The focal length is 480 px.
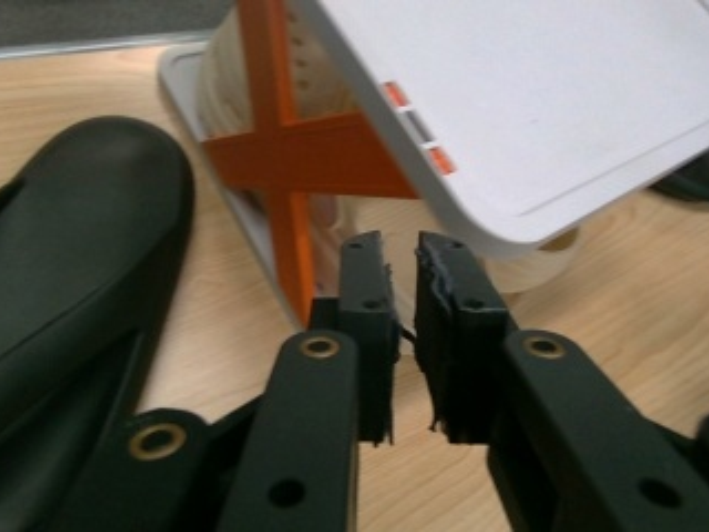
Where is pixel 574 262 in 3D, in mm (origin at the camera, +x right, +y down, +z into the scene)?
(179, -3, 391)

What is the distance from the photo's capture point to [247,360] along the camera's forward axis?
0.271 meters

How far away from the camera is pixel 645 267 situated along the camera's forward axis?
1.364 feet

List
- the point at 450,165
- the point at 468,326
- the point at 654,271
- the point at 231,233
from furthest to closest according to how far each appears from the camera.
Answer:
the point at 654,271, the point at 231,233, the point at 450,165, the point at 468,326

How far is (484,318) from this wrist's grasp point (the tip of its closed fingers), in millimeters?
36

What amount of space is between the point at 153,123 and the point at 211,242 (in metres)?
0.096

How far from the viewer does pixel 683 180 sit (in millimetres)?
461

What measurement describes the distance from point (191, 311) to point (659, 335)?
0.357 m

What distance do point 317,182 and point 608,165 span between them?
113 millimetres

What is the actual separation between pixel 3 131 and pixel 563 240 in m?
0.347

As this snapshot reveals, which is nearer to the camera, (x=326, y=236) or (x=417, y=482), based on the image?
(x=326, y=236)

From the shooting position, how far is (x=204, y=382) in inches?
10.18

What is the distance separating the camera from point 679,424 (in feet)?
1.155

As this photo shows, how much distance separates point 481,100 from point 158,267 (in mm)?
179

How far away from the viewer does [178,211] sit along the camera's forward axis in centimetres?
26.8

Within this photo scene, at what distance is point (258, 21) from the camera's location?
7.58 inches

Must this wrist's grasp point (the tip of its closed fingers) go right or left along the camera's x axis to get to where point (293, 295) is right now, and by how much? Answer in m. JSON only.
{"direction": "left", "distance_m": 0.044}

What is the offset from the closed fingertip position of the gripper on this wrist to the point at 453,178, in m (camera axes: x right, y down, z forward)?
(0.020, -0.033, 0.031)

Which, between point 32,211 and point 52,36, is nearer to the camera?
point 32,211

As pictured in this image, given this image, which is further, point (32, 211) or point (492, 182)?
point (32, 211)

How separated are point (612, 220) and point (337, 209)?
1.004ft

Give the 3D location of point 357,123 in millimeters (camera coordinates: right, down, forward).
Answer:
(1, -51, 172)

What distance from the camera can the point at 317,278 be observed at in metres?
0.260

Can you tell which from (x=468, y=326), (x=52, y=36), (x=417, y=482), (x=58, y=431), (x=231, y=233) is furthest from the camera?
(x=52, y=36)

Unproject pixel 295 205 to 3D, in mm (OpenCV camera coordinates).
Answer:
(-29, -30, 233)

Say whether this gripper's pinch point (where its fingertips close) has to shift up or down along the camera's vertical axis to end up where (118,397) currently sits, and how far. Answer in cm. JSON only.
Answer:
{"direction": "down", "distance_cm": 5.6}

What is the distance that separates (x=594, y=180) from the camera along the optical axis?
0.553 feet
